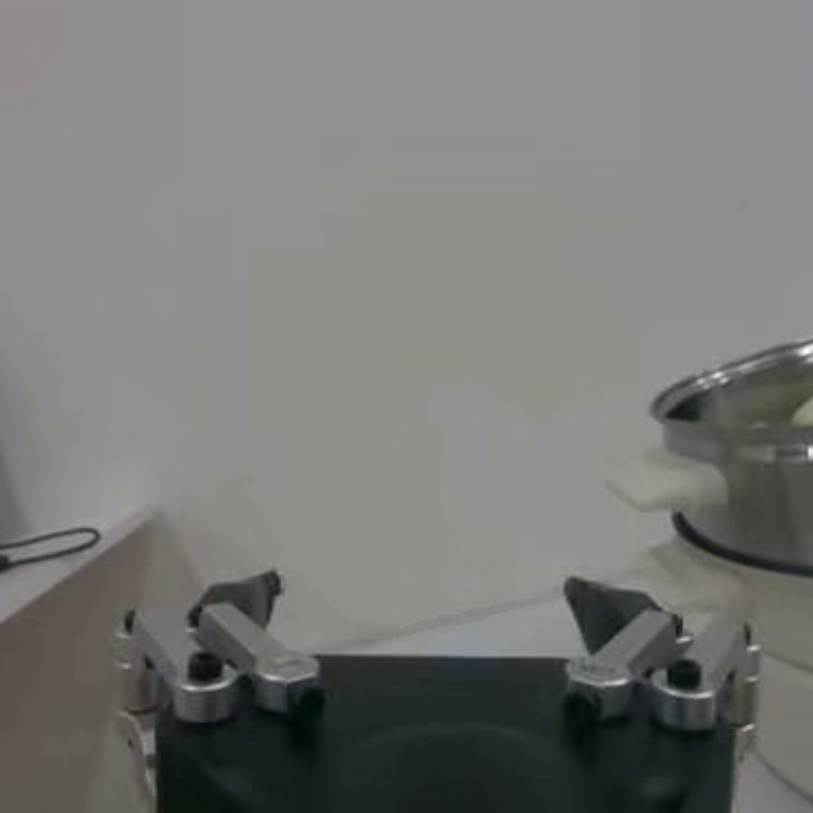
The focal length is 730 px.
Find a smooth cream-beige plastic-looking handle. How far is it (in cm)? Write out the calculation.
Position in the image: (670, 484)
Opposite edges: (608, 482), (720, 476)
Size in pixels = √((720 - 608)² + (482 - 476)²) = 112 px
Real size ≈ 6.0 cm
Depth = focal length × real size / size in pixels = 730 × 6.0 / 112 = 39.1 cm
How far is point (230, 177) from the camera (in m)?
0.724
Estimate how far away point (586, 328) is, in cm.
71.1
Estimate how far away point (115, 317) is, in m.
0.748
